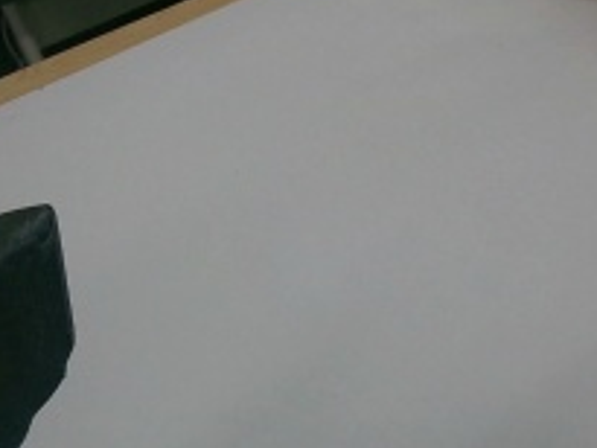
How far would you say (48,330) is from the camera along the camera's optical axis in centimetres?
8.5

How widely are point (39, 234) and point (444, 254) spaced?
6.89 inches

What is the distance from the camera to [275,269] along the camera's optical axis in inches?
9.63

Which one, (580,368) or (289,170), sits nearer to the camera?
(580,368)

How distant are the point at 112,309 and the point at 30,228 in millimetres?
166

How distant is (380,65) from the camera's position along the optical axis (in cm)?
36.3

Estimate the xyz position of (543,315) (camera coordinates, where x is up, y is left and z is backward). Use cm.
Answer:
(-3.0, -8.1, -20.5)

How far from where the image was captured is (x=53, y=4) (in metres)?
1.70

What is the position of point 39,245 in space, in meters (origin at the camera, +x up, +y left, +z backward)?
(-0.003, 0.034, -0.084)

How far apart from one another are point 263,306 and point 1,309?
15.7 centimetres

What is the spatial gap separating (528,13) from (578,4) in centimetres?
2.9

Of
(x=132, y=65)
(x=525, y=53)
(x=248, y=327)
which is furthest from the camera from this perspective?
(x=132, y=65)

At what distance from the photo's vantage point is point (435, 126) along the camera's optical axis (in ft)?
1.00

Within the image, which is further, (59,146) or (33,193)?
(59,146)

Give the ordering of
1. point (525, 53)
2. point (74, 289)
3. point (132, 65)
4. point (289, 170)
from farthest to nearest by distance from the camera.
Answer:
point (132, 65) → point (525, 53) → point (289, 170) → point (74, 289)

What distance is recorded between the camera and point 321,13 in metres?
0.43

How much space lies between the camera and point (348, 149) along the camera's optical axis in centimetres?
30.0

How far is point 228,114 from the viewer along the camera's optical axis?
347mm

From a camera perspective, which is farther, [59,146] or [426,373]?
[59,146]

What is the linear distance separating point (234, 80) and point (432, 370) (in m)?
0.24

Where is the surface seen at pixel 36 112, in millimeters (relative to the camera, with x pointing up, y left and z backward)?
(68, 160, -393)

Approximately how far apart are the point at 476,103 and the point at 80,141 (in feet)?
0.69

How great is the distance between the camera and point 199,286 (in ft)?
0.80
